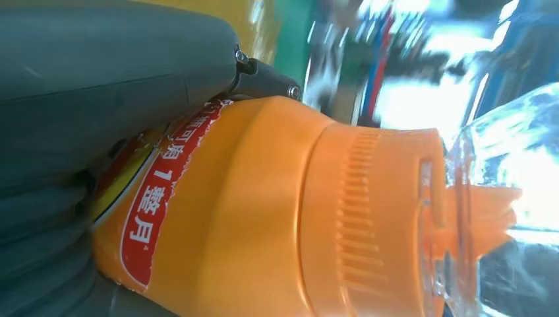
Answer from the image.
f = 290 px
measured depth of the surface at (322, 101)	975 mm.
